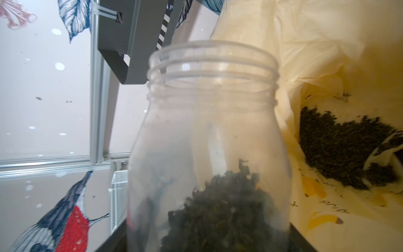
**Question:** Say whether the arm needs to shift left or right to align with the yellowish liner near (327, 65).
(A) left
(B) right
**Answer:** (B) right

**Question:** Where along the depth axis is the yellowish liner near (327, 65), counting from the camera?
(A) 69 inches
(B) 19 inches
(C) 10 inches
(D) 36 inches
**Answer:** (C) 10 inches

